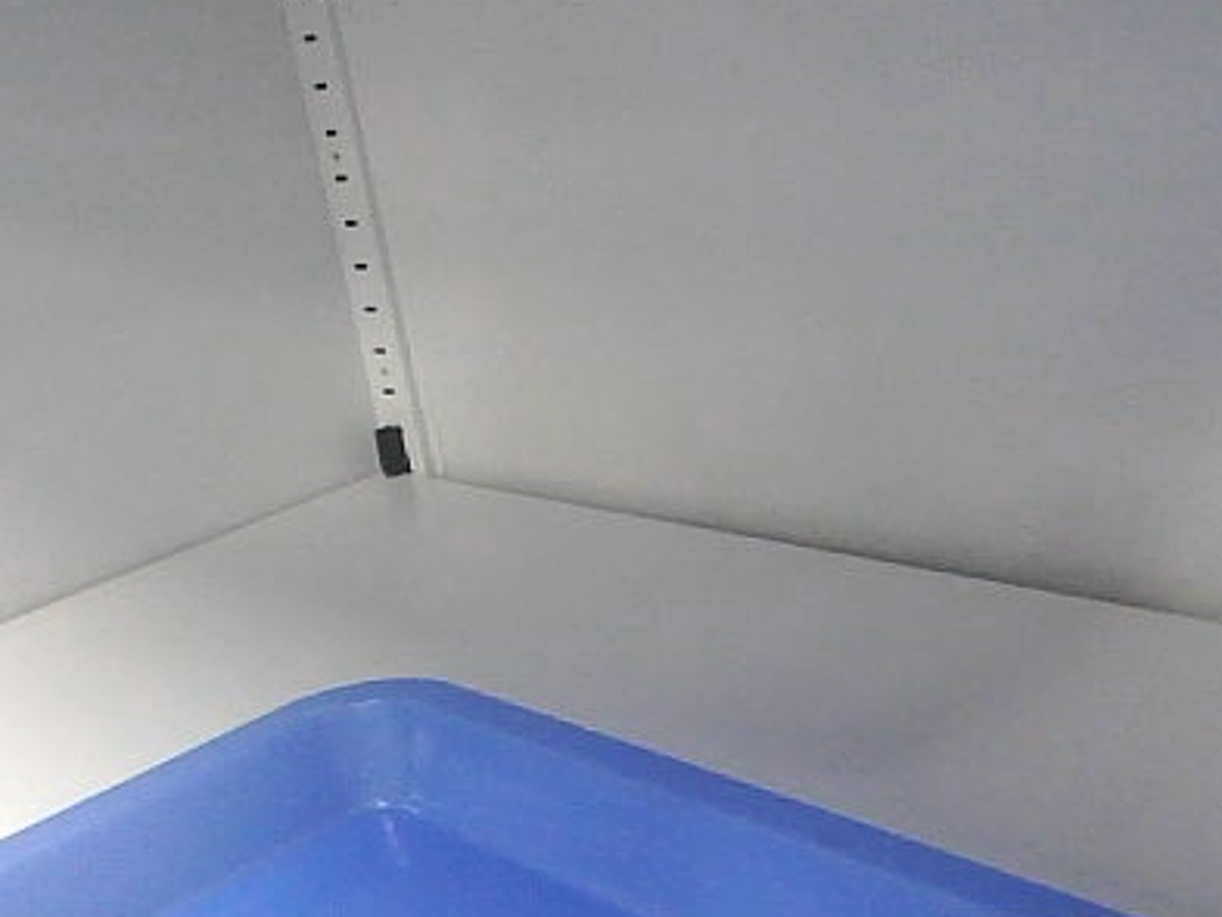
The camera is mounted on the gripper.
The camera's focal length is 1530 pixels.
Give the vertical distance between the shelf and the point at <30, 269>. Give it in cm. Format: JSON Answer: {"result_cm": 13.1}
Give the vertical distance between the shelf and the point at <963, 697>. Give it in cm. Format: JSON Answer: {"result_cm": 0.0}
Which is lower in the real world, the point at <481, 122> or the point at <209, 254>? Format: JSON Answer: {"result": "point at <209, 254>"}
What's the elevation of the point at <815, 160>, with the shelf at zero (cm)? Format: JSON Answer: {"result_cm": 13.2}
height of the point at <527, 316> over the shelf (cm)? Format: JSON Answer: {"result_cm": 7.6}
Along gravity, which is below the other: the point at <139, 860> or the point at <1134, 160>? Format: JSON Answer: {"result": "point at <139, 860>"}
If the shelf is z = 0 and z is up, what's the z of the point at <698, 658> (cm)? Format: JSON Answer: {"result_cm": 0.0}
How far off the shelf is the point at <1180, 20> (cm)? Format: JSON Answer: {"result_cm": 16.1}
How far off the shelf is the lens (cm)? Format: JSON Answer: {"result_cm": 20.1}
